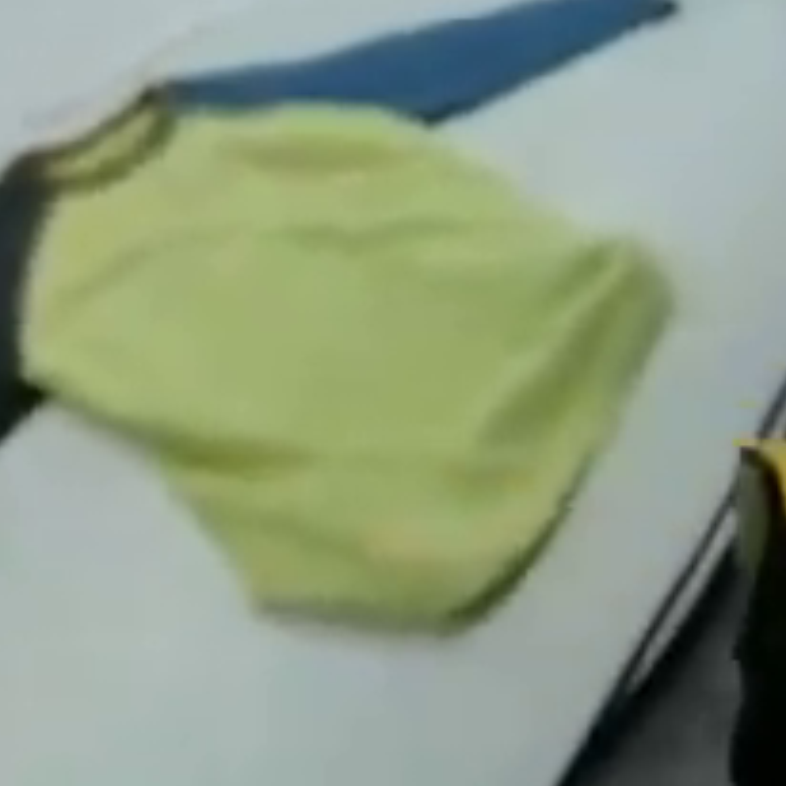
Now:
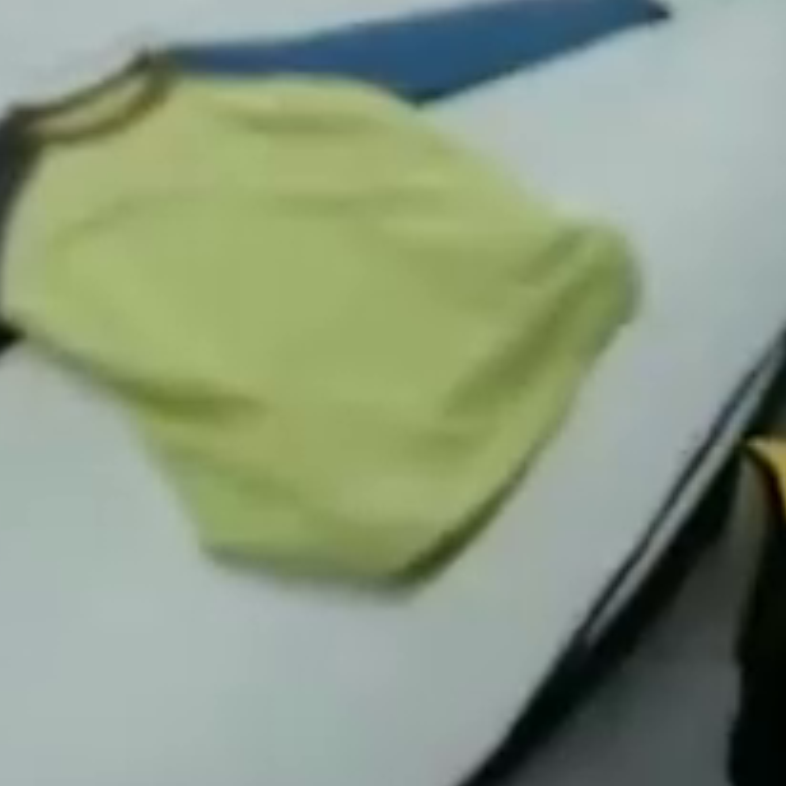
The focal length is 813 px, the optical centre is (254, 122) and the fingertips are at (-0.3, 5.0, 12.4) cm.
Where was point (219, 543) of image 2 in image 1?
[267, 599]
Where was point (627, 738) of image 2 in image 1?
[683, 764]
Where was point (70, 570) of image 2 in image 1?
[117, 634]
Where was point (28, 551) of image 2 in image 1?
[73, 617]
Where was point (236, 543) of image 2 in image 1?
[284, 597]
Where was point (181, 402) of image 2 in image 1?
[217, 455]
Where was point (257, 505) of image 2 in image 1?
[302, 557]
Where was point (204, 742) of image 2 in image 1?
out of view
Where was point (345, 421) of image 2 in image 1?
[383, 463]
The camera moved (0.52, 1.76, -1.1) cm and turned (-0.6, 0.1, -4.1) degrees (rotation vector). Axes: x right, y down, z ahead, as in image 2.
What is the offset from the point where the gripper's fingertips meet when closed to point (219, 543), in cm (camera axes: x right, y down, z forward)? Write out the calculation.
Match in image 1: (267, 599)
Lens distortion: too large to triangulate
Estimated depth ≈ 30.5 cm
Right of the camera ≈ -1.5 cm
Down from the camera ≈ 17.5 cm
Offset = (right, down, depth) - fingertips = (-1.5, 17.5, 30.5) - (-0.3, 5.0, 12.4) = (-1.2, 12.5, 18.1) cm
If I closed now, would that point be between the fingertips? no
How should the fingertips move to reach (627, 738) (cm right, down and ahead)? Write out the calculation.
Match in image 1: (683, 764)
Lens distortion: too large to triangulate
Estimated depth ≈ 21.1 cm
Right of the camera ≈ 13.8 cm
Down from the camera ≈ 22.8 cm
Offset = (right, down, depth) - fingertips = (13.8, 22.8, 21.1) - (-0.3, 5.0, 12.4) = (14.1, 17.8, 8.7) cm
If I closed now, would that point be between the fingertips? no
